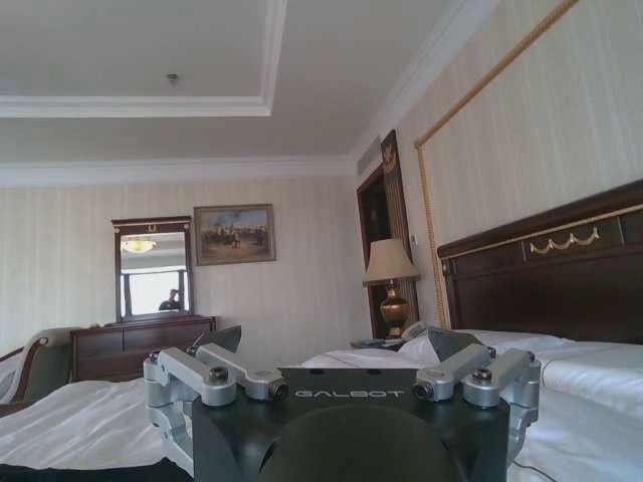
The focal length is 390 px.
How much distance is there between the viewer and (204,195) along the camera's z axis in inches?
157.35

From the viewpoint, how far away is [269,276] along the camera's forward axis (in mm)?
3984

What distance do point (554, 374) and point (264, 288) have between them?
312.3 centimetres

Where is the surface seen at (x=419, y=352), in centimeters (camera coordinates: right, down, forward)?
(51.5, 55.0, 198.4)

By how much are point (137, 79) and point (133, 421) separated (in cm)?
246.4

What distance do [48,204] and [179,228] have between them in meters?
1.23

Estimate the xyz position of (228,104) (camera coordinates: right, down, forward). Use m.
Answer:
(-0.718, -1.127, 3.169)

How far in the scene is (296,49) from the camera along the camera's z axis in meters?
2.47

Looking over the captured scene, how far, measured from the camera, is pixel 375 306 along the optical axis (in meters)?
4.00

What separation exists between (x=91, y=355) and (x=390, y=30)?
324.2cm

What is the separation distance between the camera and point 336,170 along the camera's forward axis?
4.30 meters

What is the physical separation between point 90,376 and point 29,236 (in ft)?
4.97

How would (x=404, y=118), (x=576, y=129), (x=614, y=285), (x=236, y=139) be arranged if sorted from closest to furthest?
(x=614, y=285) < (x=576, y=129) < (x=404, y=118) < (x=236, y=139)

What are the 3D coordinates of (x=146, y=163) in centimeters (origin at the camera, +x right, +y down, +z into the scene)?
(-169.7, -80.5, 388.2)

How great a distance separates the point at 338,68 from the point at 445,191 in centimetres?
113.3

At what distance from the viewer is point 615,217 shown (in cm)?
133.0

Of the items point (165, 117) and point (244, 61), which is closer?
point (244, 61)

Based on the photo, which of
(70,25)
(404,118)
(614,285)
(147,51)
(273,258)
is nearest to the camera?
(614,285)

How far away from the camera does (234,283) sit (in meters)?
3.91

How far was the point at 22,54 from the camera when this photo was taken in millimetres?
2401

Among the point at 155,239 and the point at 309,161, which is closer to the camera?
the point at 155,239

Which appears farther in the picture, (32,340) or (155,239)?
(155,239)

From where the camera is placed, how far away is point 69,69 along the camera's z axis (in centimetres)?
257.5
